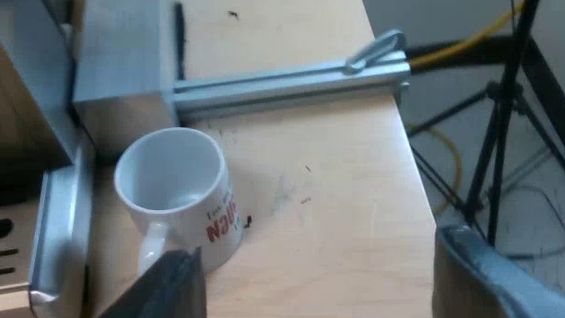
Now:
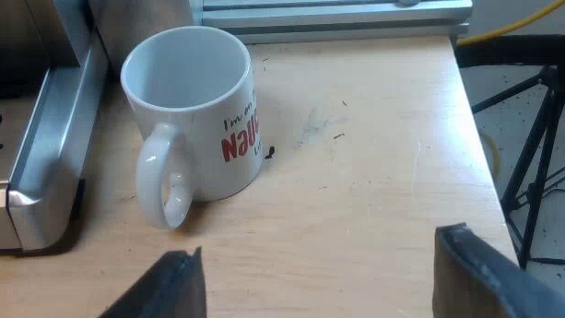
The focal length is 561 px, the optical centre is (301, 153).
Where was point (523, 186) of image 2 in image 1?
[484, 188]
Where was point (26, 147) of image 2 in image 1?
[39, 248]
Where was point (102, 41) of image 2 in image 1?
[88, 133]
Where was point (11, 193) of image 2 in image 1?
[33, 292]
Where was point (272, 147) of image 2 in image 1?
[249, 216]
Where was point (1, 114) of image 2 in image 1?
[11, 220]
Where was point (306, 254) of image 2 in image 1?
[287, 315]
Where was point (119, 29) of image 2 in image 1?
[103, 124]
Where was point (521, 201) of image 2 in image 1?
[483, 202]
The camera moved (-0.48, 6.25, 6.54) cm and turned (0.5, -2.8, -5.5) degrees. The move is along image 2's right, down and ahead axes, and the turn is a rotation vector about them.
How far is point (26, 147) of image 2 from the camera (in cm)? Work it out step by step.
In image 1: (39, 248)
Lens distortion: small
Corrected for the turn = (39, 248) rotated by (-0.5, 2.8, 5.5) degrees = (63, 227)
Disparity in y = 227 - 147 = 80 px
Pixels from centre = 227 - 153 = 74 px
Depth = (focal length × move down - pixels from centre × move ahead) / disparity = (561 × 6.25 - 74 × 6.54) / 80 = (3506.25 - 483.96) / 80 = 3022.29 / 80 = 37.8 cm
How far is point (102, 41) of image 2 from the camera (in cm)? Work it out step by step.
In image 1: (88, 133)
Lens distortion: small
Corrected for the turn = (88, 133) rotated by (-0.5, 2.8, 5.5) degrees = (121, 120)
Disparity in y = 120 - 41 = 79 px
Pixels from centre = 120 - 153 = -33 px
Depth = (focal length × move down - pixels from centre × move ahead) / disparity = (561 × 6.25 - (-33) × 6.54) / 79 = (3506.25 - (-215.82)) / 79 = 3722.07 / 79 = 47.1 cm
